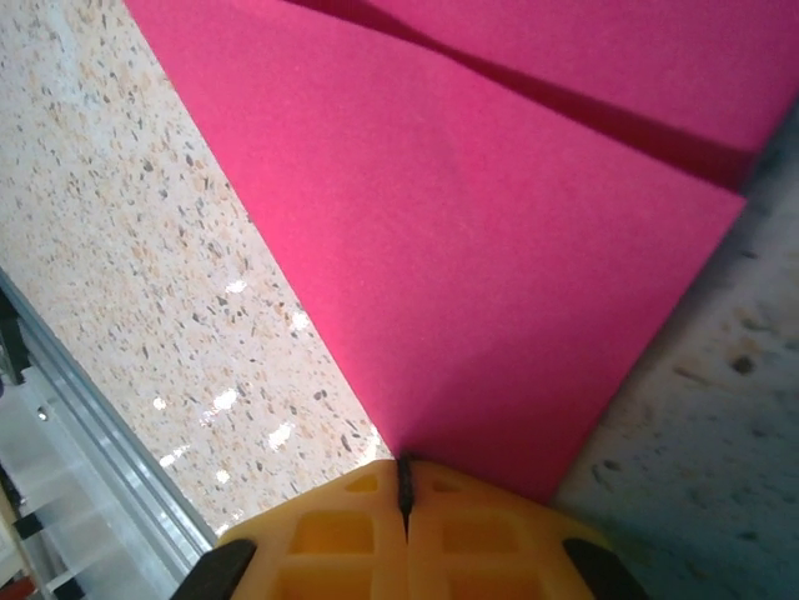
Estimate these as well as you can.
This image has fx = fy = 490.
- wrist-cam vertical offset from the gripper axis to the paper @ (483, 256): up: 49 mm
- the paper @ (483, 256) sideways distance from gripper: right: 9 mm
- the paper @ (483, 256) distance from lens: 64 mm
